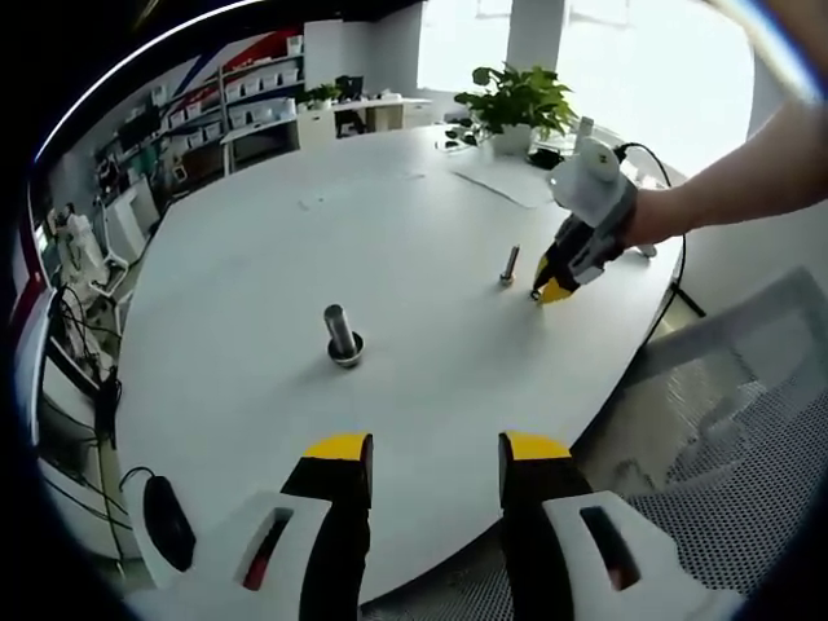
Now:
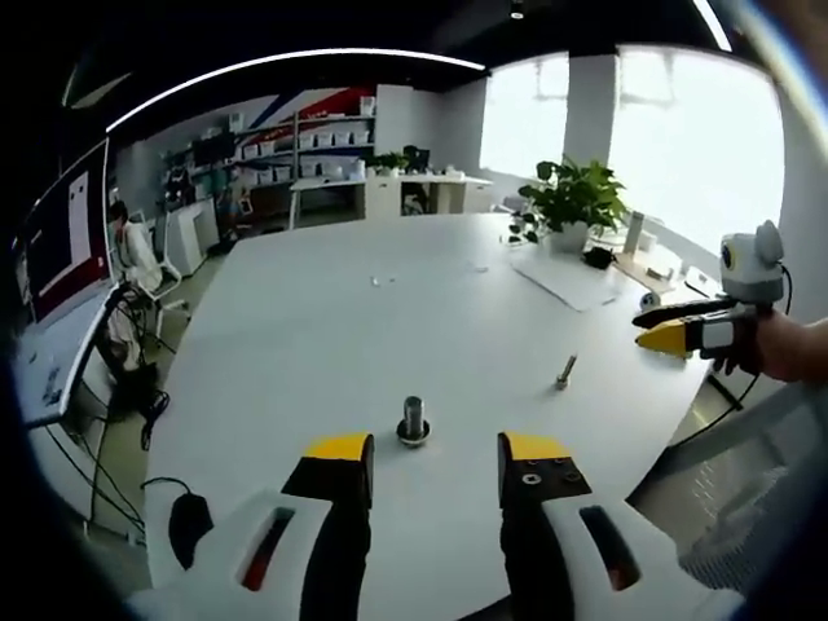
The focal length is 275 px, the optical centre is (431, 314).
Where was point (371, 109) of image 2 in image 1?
[299, 47]
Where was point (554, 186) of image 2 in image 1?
[493, 92]
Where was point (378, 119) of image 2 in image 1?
[307, 56]
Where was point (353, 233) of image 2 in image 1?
[287, 165]
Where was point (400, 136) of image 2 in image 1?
[331, 69]
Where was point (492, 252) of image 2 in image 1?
[428, 159]
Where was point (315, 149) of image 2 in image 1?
[242, 98]
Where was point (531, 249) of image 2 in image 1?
[470, 152]
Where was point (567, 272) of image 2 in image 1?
[511, 172]
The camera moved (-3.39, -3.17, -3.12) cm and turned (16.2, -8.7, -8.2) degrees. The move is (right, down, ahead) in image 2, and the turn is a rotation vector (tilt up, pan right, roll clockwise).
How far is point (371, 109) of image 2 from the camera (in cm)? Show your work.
Same point in image 1: (299, 47)
Lens distortion: too large to triangulate
Depth by eye ~ 444.1 cm
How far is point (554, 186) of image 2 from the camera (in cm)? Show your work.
Same point in image 1: (493, 92)
Lens distortion: too large to triangulate
Depth by eye ~ 82.8 cm
